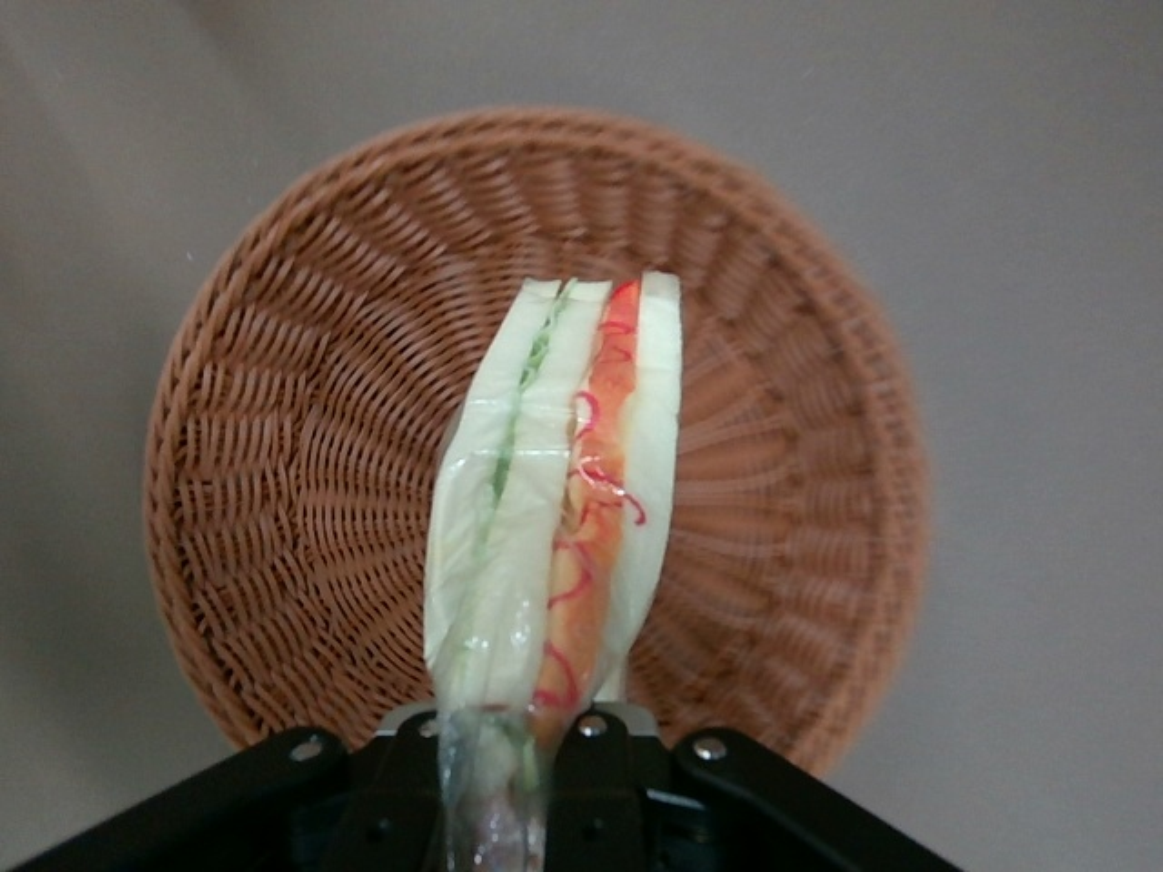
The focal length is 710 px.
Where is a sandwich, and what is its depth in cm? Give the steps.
Location: (586, 500)
Opposite edges: (428, 558), (656, 581)
Size in pixels = sqrt((656 - 428)^2 + (581 - 558)^2) = 229 px
Actual size ≈ 4.6 cm
Depth = focal length * actual size / size in pixels = 710 * 4.6 / 229 = 14.3 cm
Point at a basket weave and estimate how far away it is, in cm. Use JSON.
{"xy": [311, 436], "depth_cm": 30.7}
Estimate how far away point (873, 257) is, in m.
0.295
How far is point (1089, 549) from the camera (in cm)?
29.3
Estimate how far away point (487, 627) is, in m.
0.126
